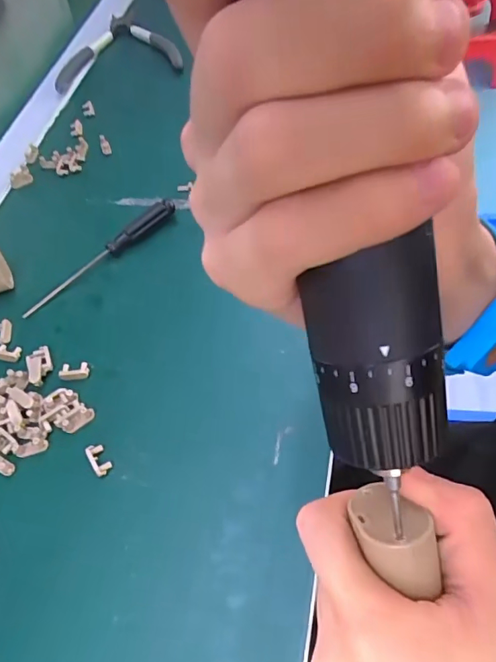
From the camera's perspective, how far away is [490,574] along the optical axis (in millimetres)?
150

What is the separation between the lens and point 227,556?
0.232 metres

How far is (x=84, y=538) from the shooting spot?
0.810 feet

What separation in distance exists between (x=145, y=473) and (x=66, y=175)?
276 millimetres

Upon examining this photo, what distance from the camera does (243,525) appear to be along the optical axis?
240mm

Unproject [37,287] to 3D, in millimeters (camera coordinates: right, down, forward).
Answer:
(-156, -32, 352)

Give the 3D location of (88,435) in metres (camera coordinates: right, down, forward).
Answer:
(-0.094, 0.062, 0.277)

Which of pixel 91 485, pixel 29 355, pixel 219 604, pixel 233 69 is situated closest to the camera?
pixel 233 69

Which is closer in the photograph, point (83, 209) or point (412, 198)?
point (412, 198)

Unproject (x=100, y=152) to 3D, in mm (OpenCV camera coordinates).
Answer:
(-129, -154, 419)

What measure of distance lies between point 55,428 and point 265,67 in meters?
0.249

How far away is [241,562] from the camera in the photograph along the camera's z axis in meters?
0.229

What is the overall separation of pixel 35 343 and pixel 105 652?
0.622 feet

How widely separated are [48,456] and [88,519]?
47mm

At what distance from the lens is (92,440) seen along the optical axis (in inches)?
10.82

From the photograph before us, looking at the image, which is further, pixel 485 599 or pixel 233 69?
pixel 485 599

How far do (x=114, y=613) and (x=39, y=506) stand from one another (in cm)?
7.3

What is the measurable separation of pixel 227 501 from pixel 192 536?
0.083ft

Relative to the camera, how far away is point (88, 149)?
0.420m

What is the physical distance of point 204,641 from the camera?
21.6 cm

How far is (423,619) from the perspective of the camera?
0.139 metres

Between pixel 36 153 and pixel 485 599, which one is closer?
pixel 485 599

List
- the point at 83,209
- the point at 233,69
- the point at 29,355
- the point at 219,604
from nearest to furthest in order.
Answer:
the point at 233,69
the point at 219,604
the point at 29,355
the point at 83,209
